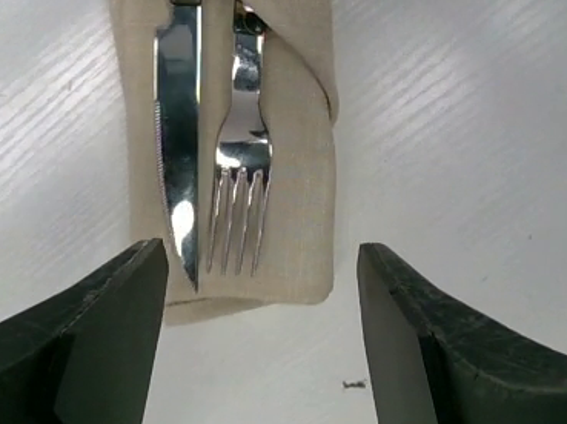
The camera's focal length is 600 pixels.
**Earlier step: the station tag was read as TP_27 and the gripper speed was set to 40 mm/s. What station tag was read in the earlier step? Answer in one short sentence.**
The station tag was TP_27.

**Report the depth value at the knife at pixel (x=175, y=132). No need to be exact.**
Around 10 inches

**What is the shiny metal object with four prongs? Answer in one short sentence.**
It is a fork.

**Looking at the image, is the knife at pixel (x=175, y=132) situated on the gripper's left or right?**
Left

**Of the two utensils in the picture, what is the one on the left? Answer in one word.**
Knife

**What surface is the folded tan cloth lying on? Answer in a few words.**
A pale, whitish tabletop

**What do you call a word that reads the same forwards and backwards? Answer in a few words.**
A palindrome

